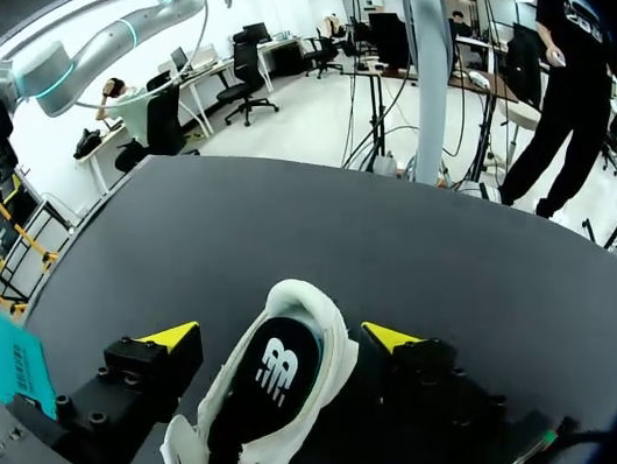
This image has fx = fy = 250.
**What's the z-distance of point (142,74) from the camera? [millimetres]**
From where the picture was taken, point (142,74) is about 2011 mm away.

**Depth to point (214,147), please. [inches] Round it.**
In camera coordinates, point (214,147) has a depth of 94 in.

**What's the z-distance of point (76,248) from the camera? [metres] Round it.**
From where the picture was taken, point (76,248) is about 0.48 m away.

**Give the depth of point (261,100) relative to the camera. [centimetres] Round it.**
Relative to the camera, point (261,100) sits at a depth of 278 cm.

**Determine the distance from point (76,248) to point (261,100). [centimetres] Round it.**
The distance of point (76,248) from point (261,100) is about 288 cm.

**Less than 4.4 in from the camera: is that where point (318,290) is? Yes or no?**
no

